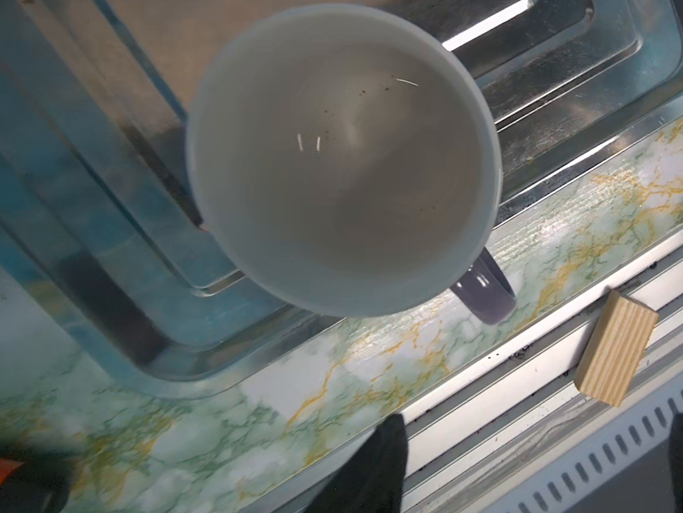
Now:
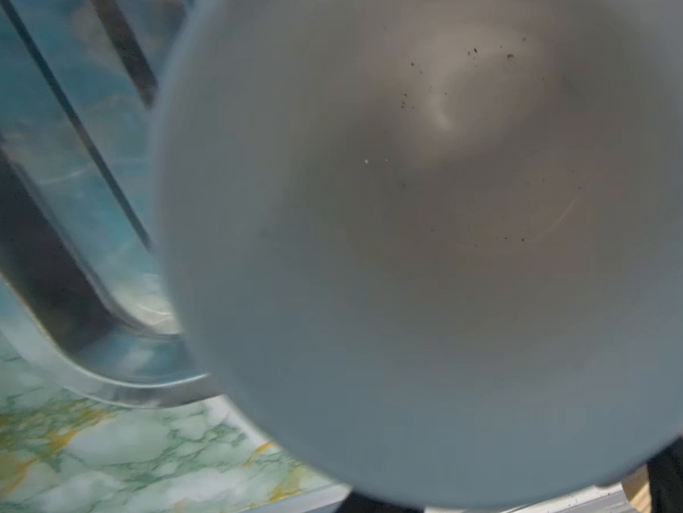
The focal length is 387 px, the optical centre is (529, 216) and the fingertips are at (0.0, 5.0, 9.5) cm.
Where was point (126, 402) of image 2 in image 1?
[187, 398]
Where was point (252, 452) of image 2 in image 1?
[285, 425]
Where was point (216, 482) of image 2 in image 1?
[263, 458]
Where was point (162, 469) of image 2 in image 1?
[222, 456]
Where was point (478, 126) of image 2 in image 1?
[377, 138]
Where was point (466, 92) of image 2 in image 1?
[368, 118]
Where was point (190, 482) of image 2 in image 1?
[244, 463]
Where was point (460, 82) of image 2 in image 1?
[361, 113]
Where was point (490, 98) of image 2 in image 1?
[379, 118]
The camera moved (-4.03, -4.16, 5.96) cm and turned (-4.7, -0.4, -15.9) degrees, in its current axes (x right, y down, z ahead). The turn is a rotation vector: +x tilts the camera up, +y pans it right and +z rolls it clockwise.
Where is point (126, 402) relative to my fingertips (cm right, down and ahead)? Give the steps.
Same point in image 1: (187, 398)
Lens distortion: small
Corrected for the turn = (187, 398) rotated by (4.7, 0.4, 15.9) degrees = (169, 264)
Shift in y = 264 − 402 = -138 px
Pixels from centre = 264 − 216 = 48 px
Depth = (focal length × move down − pixels from centre × move ahead) ÷ shift = (387 × (-4.16) − 48 × 5.96) ÷ (-138) = (-1609.92 − 286.08) ÷ (-138) = -1896 ÷ (-138) = 13.7 cm
Right of the camera ≈ -14.3 cm
Down from the camera ≈ 6.2 cm
From the fingertips = (right, down, depth) − fingertips = (-14.3, 6.2, 13.7) − (0.0, 5.0, 9.5) = (-14.3, 1.2, 4.2) cm
Between the fingers? no
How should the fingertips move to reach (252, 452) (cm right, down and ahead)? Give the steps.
Same point in image 1: (285, 425)
Lens distortion: small
Corrected for the turn = (285, 425) rotated by (4.7, 0.4, 15.9) degrees = (255, 315)
Shift in y = 315 − 452 = -137 px
Pixels from centre = 315 − 216 = 99 px
Depth = (focal length × move down − pixels from centre × move ahead) ÷ shift = (387 × (-4.16) − 99 × 5.96) ÷ (-137) = (-1609.92 − 590.04) ÷ (-137) = -2199.96 ÷ (-137) = 16.1 cm
Right of the camera ≈ -11.6 cm
Down from the camera ≈ 9.2 cm
From the fingertips = (right, down, depth) − fingertips = (-11.6, 9.2, 16.1) − (0.0, 5.0, 9.5) = (-11.6, 4.2, 6.6) cm
Between the fingers? no
